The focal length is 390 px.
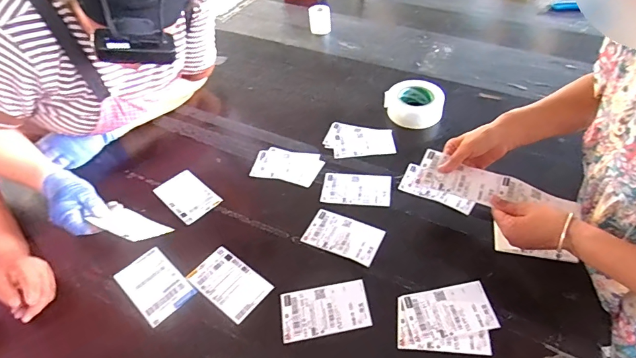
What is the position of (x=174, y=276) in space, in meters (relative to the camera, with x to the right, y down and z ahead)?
(-0.241, 0.166, 0.698)

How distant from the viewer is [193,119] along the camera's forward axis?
102.7cm

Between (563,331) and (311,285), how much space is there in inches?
16.20

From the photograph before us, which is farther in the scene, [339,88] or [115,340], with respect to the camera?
[339,88]

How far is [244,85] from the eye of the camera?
3.593 ft

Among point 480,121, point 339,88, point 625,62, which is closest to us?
point 625,62

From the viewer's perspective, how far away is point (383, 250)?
28.24 inches

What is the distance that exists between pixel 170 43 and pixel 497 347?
2.196ft

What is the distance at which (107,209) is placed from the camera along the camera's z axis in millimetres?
768

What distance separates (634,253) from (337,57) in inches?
40.56

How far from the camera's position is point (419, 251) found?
0.716m

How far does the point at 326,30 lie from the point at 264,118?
498mm

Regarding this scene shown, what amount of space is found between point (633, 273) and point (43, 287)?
848 mm

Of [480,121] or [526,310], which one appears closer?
[526,310]

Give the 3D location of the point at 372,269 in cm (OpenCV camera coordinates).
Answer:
(9.8, 15.9, 68.9)

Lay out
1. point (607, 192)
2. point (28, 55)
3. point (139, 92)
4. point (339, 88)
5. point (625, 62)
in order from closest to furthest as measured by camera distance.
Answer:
point (607, 192) → point (625, 62) → point (28, 55) → point (139, 92) → point (339, 88)

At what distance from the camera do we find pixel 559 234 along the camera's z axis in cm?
55.1

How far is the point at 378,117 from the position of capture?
1013 mm

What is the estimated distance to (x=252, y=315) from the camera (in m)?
0.639

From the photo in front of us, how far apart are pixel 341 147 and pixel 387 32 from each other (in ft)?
2.329

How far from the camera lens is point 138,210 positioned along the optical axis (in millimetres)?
805

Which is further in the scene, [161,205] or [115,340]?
[161,205]

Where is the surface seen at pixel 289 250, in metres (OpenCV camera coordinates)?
(-0.048, 0.128, 0.714)
